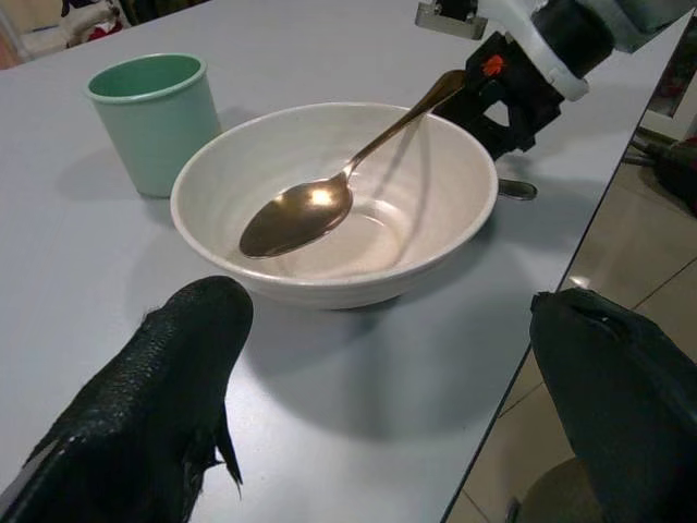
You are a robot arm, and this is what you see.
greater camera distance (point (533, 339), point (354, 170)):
point (354, 170)
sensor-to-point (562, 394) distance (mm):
86
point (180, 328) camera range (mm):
72
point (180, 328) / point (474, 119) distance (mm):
246
